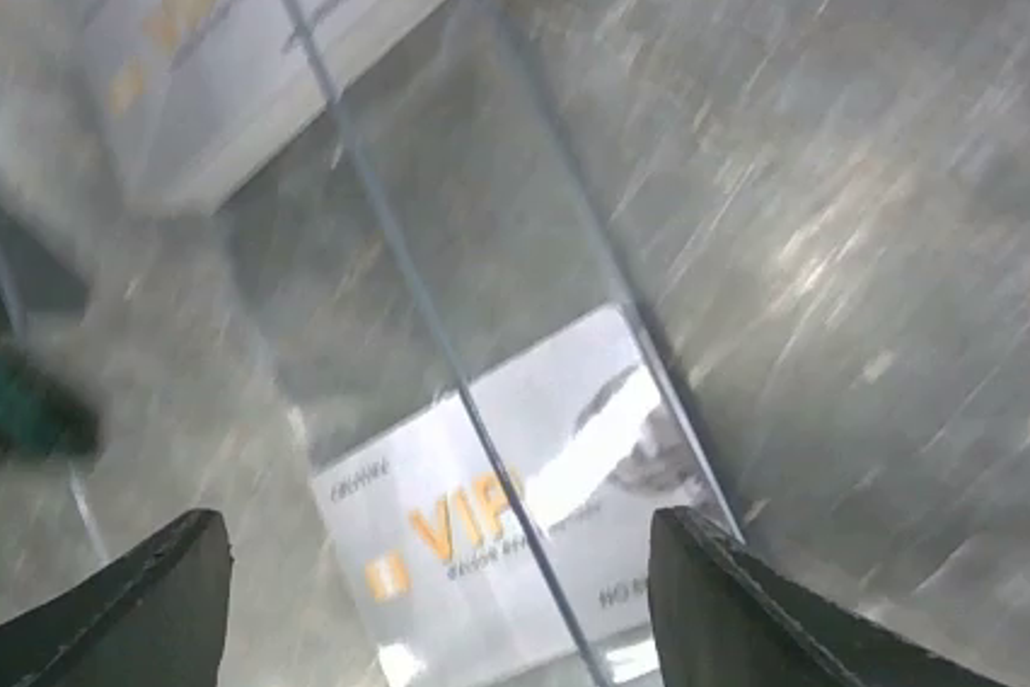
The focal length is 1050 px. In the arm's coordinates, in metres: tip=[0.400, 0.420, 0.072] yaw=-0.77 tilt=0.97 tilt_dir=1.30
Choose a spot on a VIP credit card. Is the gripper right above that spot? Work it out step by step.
VIP credit card: at (605, 465)
Spot straight below the gripper: (618, 478)
Gap right in the picture ≈ -0.003 m
Gap up in the picture ≈ 0.003 m
Picture right, in the arm's axes = (cos(yaw), sin(yaw)) = (cos(-0.77), sin(-0.77)) = (0.718, -0.696)
Picture up, in the arm's axes = (-sin(yaw), cos(yaw)) = (0.696, 0.718)
Move = gap right * picture right + gap up * picture up = -0.003 * (0.718, -0.696) + 0.003 * (0.696, 0.718) = (0.000, 0.004) m
New position = tip + move = (0.400, 0.420) + (0.000, 0.004) = (0.400, 0.424) m
Distance to move = sqrt(0.000^2 + 0.004^2) = 0.004 m
Lined up (within 0.02 m)? 0.004 < 0.02, so yes
